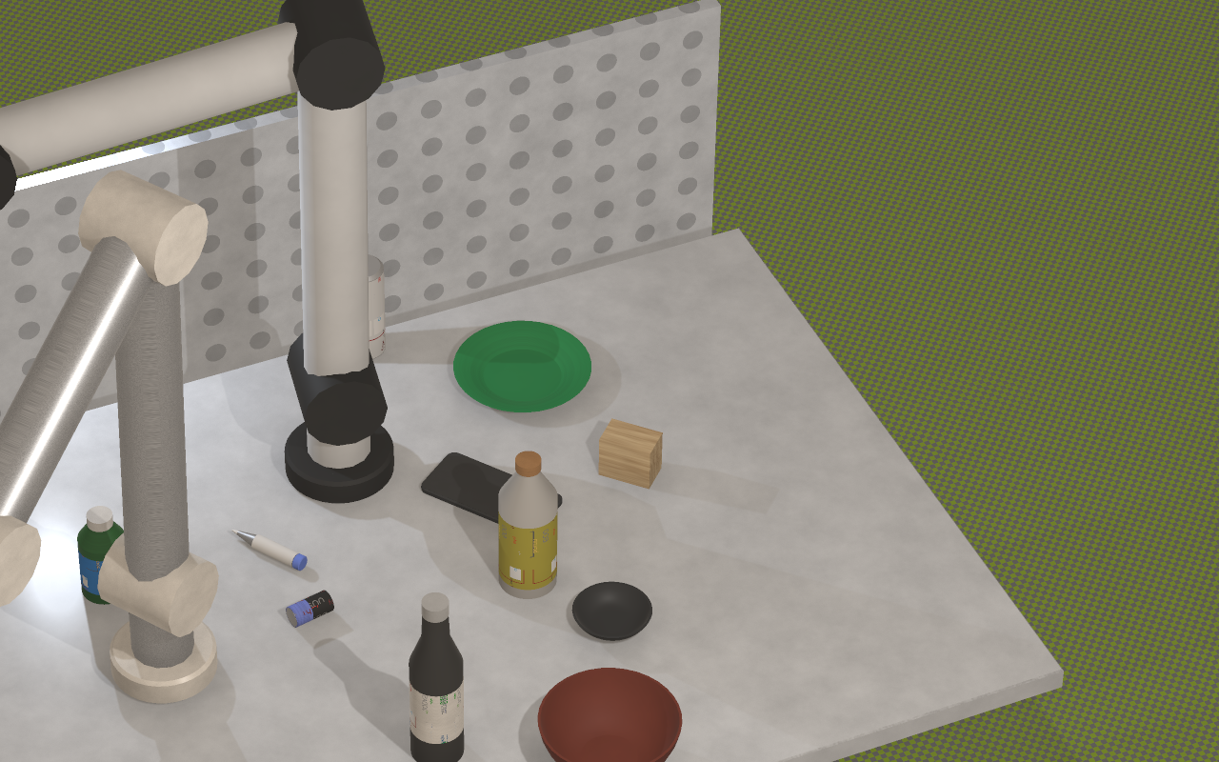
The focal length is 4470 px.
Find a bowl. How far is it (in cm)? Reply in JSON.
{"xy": [611, 611], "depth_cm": 516.0}
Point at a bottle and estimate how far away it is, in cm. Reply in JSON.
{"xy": [436, 687], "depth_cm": 488.9}
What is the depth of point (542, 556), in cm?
513.8
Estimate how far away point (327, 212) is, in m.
5.027
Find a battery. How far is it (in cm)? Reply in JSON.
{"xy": [309, 609], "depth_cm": 512.8}
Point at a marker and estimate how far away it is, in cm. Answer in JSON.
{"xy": [274, 550], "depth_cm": 520.9}
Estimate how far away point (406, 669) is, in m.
5.090
